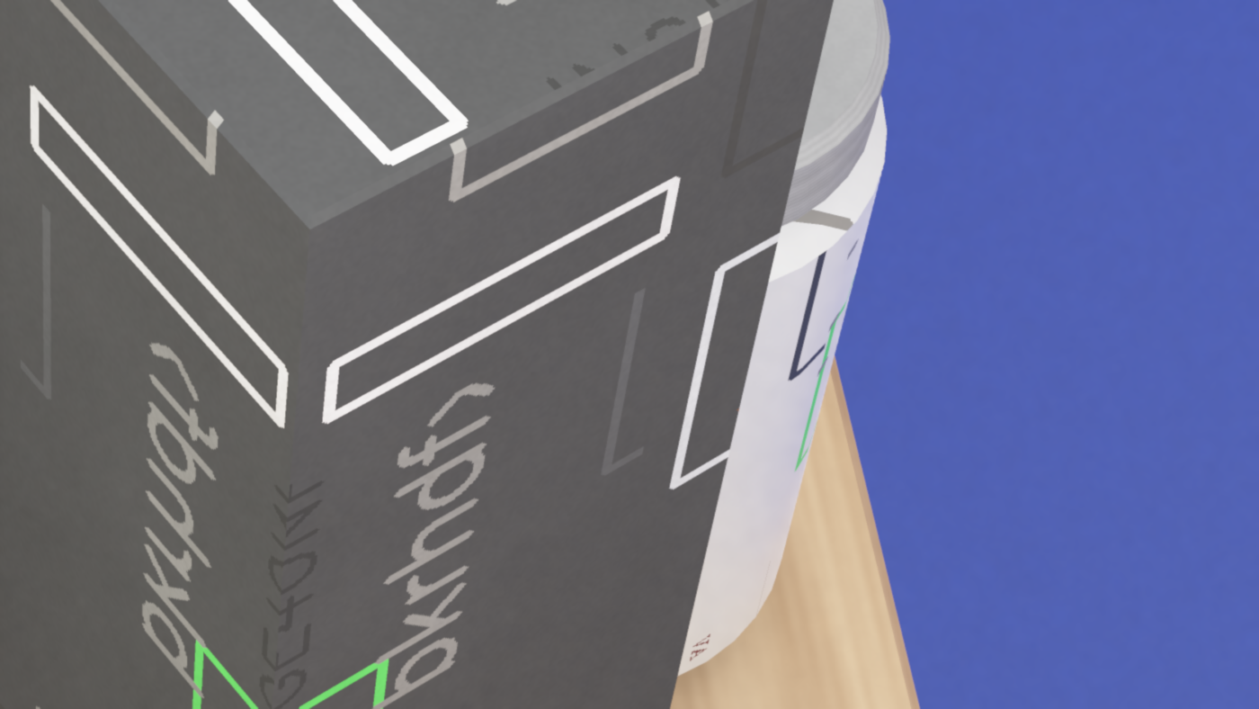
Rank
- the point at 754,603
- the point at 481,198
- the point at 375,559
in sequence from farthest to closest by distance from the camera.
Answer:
the point at 754,603
the point at 375,559
the point at 481,198

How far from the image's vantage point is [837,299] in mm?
507

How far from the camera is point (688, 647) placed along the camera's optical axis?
1.812 feet

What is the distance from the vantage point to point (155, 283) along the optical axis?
385 millimetres

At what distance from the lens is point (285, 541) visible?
0.388 meters

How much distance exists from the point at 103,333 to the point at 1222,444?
3.476 feet

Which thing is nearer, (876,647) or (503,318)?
(503,318)

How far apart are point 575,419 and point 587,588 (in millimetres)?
40

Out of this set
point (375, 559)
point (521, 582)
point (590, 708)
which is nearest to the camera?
point (375, 559)

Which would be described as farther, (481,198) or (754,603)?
(754,603)

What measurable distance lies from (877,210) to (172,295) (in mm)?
1105

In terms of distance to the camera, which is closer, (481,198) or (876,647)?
(481,198)

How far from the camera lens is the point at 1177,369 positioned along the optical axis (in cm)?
144.3

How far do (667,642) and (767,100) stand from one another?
10.5cm

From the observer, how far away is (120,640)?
0.442 m

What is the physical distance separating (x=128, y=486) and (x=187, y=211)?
2.25 inches

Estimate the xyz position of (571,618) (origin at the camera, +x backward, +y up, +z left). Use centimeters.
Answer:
(-44.9, -3.2, 0.7)

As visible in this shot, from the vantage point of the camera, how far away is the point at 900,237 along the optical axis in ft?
4.818

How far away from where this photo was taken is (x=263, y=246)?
359 millimetres

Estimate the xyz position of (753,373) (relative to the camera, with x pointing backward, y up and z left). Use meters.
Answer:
(-0.501, -0.003, -0.017)

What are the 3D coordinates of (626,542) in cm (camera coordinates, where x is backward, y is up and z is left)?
(-44.5, -2.3, 0.0)

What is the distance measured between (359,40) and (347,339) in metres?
0.030

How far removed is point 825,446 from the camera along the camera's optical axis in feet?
1.955
